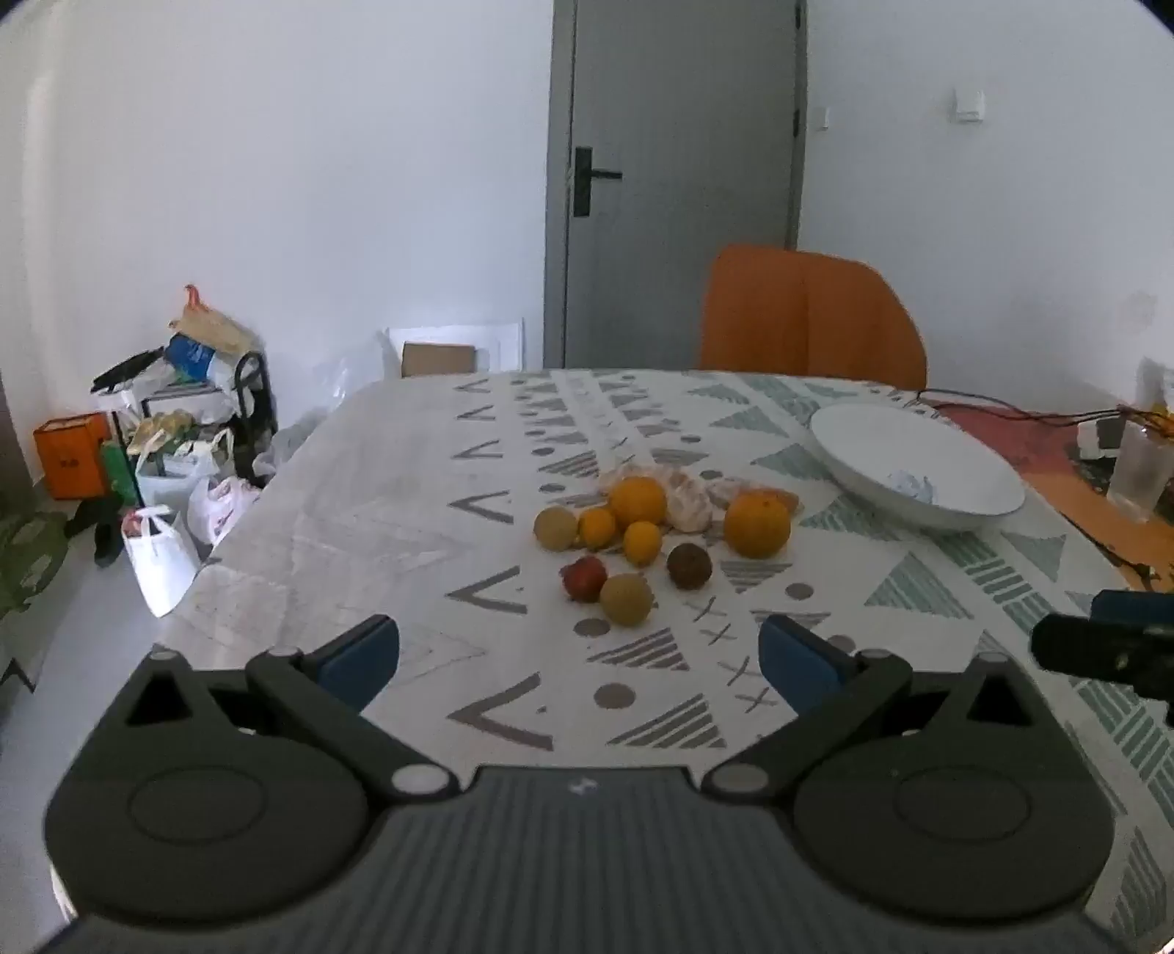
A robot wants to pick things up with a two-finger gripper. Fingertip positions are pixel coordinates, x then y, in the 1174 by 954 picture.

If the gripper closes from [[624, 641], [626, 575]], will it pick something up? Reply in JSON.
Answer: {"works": true}

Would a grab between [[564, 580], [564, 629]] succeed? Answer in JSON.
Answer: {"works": false, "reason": "misses"}

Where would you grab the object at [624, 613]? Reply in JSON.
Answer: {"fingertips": [[625, 647], [630, 571]]}

